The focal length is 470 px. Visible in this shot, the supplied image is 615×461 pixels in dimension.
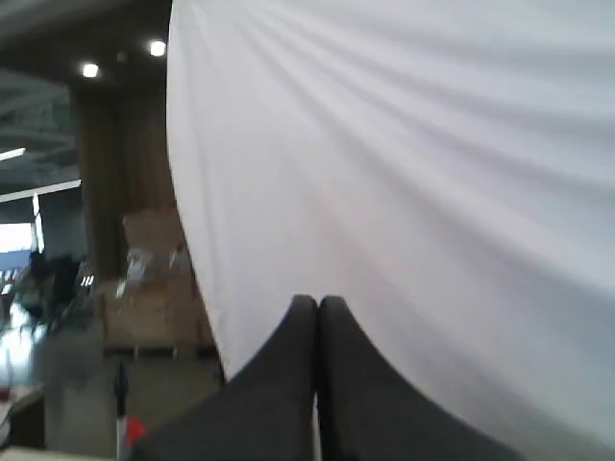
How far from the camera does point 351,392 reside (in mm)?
74

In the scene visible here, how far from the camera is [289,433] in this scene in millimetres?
60

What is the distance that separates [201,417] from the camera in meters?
0.07

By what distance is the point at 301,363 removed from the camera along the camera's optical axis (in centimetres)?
8.3

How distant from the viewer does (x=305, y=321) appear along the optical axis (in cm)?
10.3

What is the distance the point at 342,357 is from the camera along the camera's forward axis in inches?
3.41

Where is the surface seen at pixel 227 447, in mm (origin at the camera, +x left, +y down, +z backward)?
(9, 27, -55)

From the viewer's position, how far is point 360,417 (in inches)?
2.60

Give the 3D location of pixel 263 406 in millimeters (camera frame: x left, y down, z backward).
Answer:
(6, 28, -68)

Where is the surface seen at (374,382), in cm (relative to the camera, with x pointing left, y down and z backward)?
(-1.1, 2.8, -7.8)

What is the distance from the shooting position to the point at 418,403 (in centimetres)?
7.2

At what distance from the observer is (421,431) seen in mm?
62
